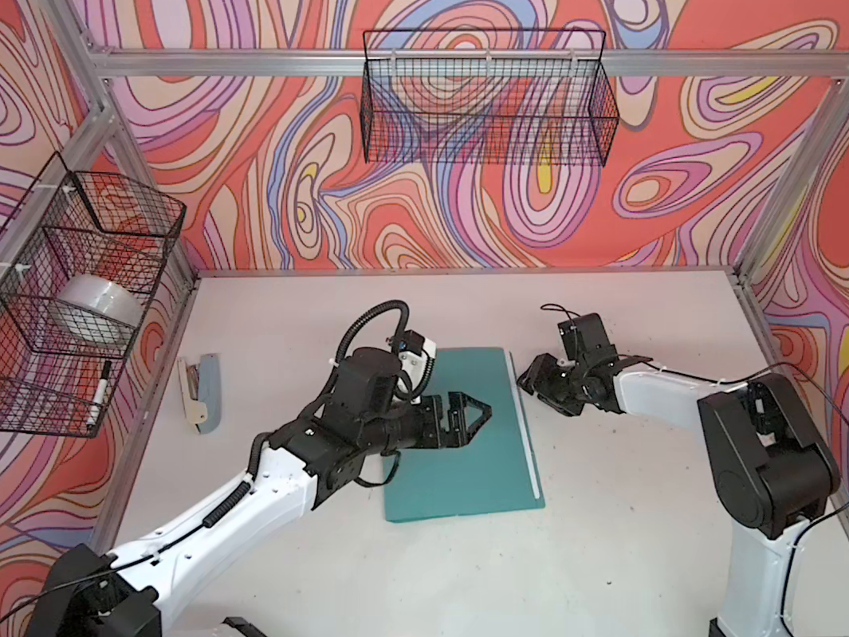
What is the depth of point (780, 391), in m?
0.565
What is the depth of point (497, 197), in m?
1.152
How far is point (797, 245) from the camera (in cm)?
111.8
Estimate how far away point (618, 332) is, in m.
1.145
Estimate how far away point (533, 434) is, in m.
0.987
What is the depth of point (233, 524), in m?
0.490
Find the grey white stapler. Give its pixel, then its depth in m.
(201, 380), 1.025 m
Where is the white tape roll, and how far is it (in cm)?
(112, 298), 77.2 cm
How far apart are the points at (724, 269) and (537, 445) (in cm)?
64.0
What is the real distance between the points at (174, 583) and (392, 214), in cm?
84.8
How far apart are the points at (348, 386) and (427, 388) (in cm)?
11.5
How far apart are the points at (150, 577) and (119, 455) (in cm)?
67.2
